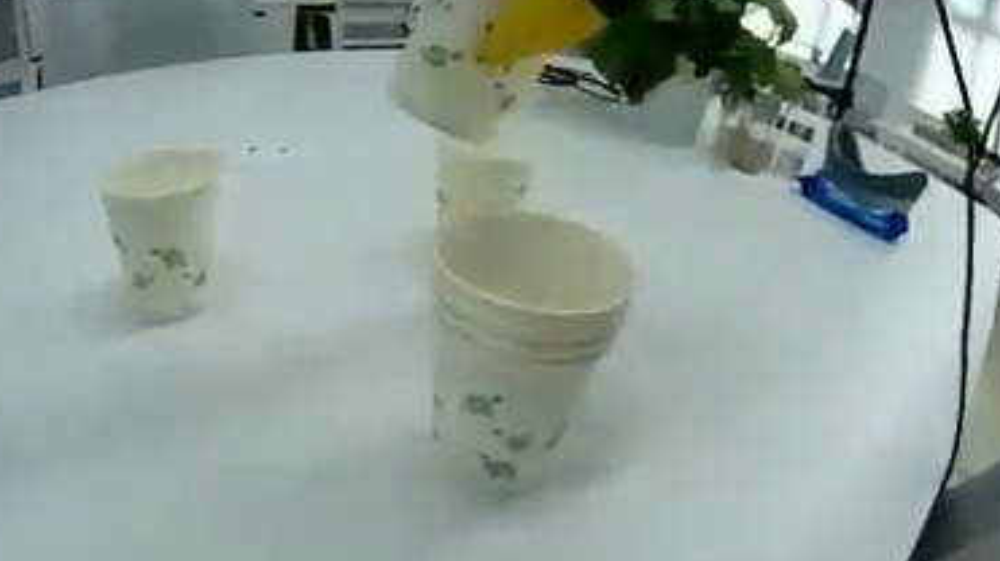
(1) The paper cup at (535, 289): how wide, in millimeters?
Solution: Approximately 60 millimeters.
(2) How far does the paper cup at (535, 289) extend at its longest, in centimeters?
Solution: I'd put the paper cup at (535, 289) at 11.3 centimeters.
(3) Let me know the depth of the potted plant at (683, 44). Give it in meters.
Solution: Around 0.706 meters.
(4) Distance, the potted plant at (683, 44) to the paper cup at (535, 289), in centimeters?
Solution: It's about 66.0 centimeters.
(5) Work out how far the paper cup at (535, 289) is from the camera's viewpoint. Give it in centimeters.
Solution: The camera is 23.6 centimeters from the paper cup at (535, 289).
